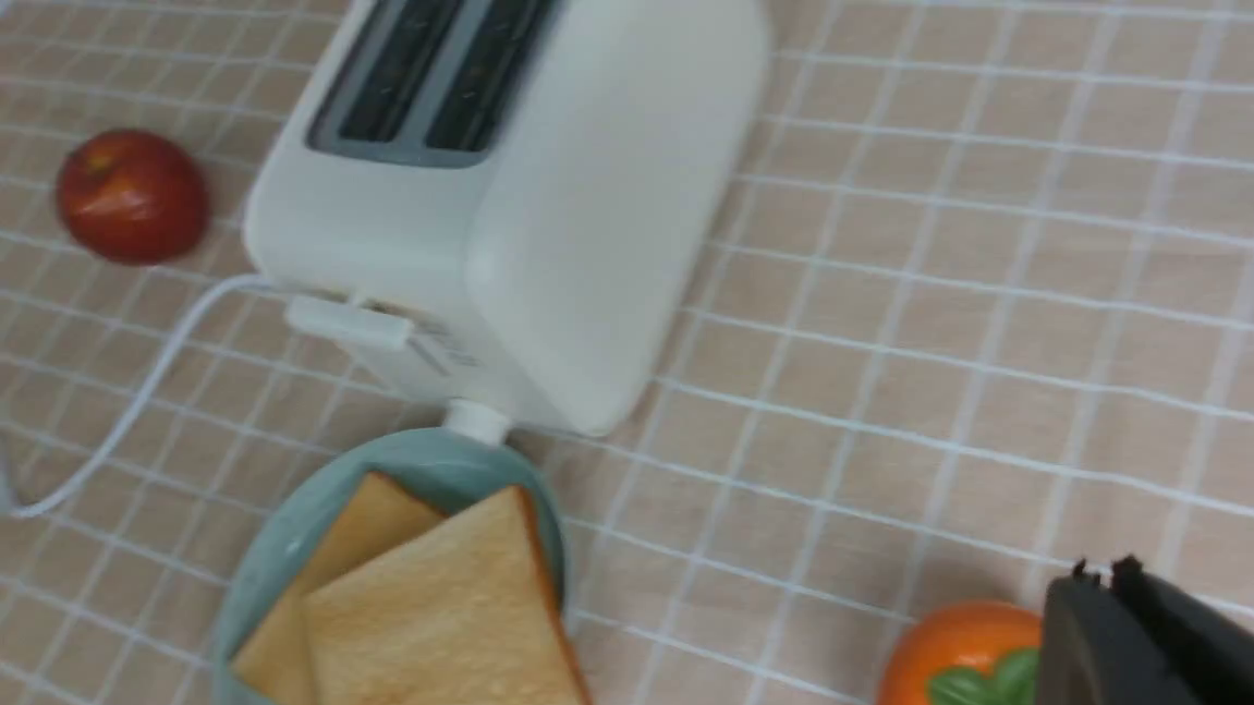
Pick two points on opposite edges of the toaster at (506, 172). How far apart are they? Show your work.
Actual size: about 17.4 cm
Edges: (303, 91), (697, 250)
Size in pixels = sqrt((697 - 303)^2 + (250 - 91)^2) = 425 px
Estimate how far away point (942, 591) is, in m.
0.42
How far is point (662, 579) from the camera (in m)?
0.46
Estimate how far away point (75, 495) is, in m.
0.60
